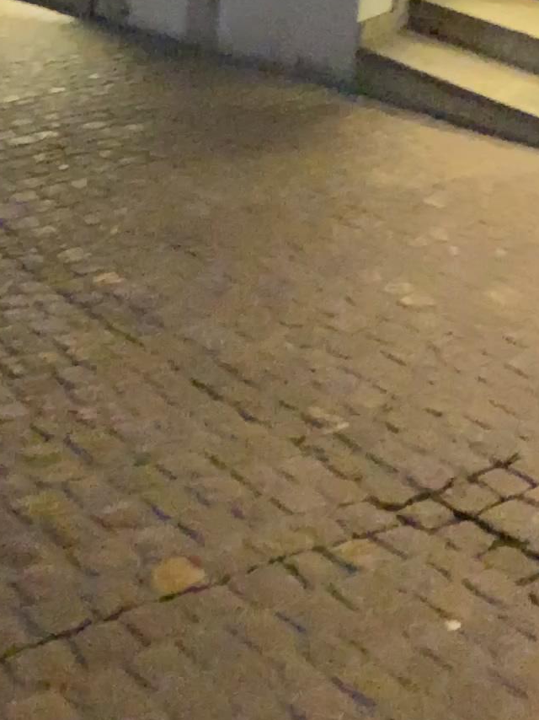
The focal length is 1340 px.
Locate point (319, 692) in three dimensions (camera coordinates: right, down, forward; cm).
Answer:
(7, 49, 198)

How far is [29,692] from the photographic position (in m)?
1.93

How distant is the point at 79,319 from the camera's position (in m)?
3.30

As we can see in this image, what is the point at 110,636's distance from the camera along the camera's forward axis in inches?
81.7

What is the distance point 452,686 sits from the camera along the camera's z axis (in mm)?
2027

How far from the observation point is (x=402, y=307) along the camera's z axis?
3.40m

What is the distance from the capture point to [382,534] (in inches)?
95.7

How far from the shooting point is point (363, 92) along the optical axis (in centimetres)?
502

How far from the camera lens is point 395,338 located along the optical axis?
3.23m

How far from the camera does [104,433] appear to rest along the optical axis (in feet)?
9.01

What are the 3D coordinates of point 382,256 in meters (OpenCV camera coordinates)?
(0.31, -0.28, 3.70)
